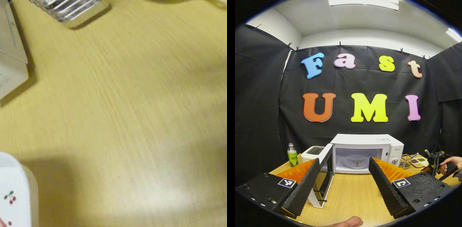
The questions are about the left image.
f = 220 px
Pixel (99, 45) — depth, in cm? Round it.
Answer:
That's 21 centimetres.
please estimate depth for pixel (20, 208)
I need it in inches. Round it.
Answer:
It's about 6 inches away.
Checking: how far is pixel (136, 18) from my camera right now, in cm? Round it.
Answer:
Close to 21 centimetres.
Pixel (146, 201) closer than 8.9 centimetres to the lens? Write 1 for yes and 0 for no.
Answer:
0
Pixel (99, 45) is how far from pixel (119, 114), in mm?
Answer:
roughly 87 millimetres
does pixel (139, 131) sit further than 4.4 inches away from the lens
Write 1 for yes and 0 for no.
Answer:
1
